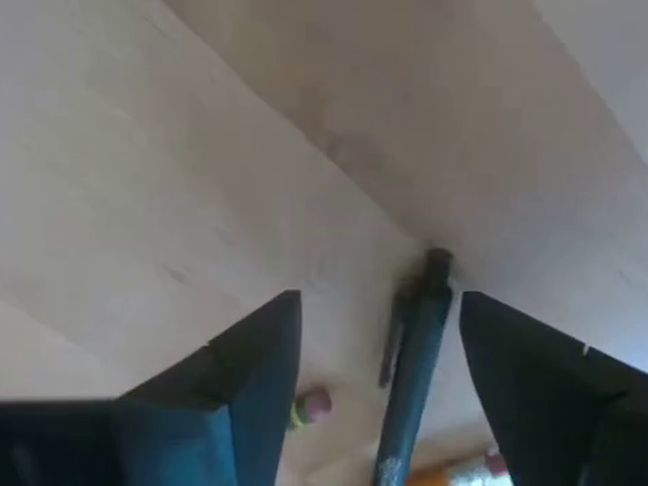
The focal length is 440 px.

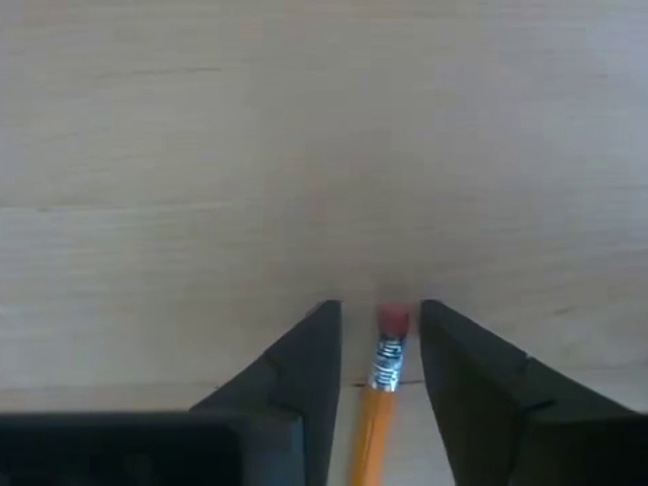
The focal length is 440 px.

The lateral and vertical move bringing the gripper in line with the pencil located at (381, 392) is 0.1 in to the left and 0.6 in down.
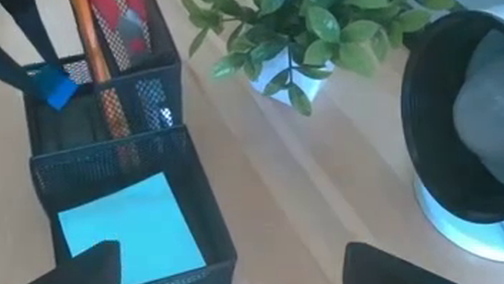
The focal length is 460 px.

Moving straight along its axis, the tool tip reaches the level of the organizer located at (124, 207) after 7.6 in.
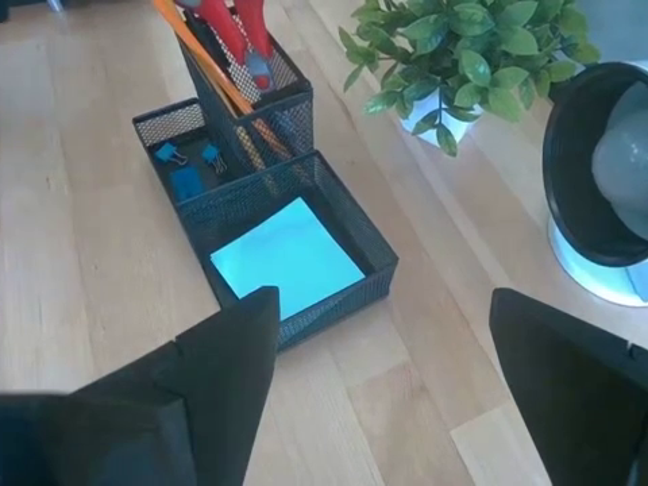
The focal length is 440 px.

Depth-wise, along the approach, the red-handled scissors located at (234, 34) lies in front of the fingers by 7.1 in.
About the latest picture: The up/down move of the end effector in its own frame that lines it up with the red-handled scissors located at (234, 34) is 3.1 in up.
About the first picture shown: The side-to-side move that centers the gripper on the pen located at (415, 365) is 0.3 in to the right.
